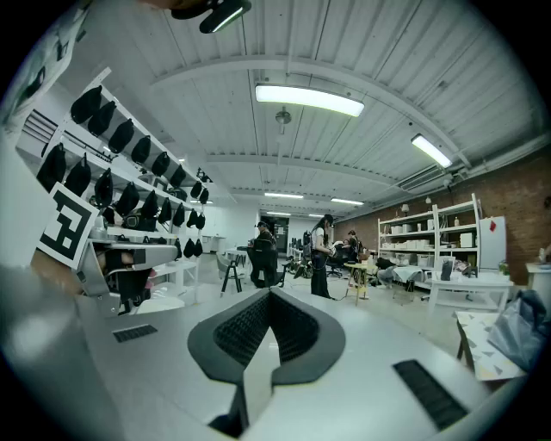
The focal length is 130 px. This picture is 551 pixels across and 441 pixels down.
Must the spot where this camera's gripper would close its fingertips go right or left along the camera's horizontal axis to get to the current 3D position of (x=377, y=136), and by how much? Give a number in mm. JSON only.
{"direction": "right", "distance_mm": 1814}

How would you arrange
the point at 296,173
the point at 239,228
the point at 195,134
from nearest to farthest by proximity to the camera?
1. the point at 195,134
2. the point at 296,173
3. the point at 239,228

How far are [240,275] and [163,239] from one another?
1.299 meters

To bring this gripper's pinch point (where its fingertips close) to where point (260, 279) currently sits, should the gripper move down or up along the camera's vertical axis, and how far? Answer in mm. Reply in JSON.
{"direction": "down", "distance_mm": 835}

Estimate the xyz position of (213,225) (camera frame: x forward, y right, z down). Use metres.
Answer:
(5.056, -2.395, 0.061)

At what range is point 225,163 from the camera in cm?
271.5

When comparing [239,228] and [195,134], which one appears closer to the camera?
[195,134]

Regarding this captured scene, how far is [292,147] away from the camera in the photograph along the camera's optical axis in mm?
2351

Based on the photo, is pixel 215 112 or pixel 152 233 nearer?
pixel 152 233

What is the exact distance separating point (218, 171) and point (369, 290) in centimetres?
502.1

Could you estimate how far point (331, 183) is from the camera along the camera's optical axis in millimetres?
3590

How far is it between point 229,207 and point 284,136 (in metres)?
3.905

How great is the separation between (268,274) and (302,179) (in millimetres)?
2824

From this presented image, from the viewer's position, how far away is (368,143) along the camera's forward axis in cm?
184.5

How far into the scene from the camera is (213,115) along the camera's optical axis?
162.0 cm

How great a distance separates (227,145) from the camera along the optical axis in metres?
2.408

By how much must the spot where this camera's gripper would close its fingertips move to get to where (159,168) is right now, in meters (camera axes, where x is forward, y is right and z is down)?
(0.826, -1.046, -0.571)

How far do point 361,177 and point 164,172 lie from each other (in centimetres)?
369.1

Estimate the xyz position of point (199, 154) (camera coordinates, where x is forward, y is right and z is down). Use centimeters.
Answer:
(236.5, -155.8, -147.6)

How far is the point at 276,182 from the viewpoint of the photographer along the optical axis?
153.90 inches

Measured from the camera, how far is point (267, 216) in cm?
506.3

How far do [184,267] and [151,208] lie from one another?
0.968 m

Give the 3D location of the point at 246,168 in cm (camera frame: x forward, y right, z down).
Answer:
(323.5, -68.0, -146.1)

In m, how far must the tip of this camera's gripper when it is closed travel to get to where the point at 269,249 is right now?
1.788

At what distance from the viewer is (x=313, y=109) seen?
1447 mm

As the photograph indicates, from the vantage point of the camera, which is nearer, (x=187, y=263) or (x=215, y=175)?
(x=187, y=263)

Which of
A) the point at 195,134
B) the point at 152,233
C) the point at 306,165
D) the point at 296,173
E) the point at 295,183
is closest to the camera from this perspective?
the point at 152,233
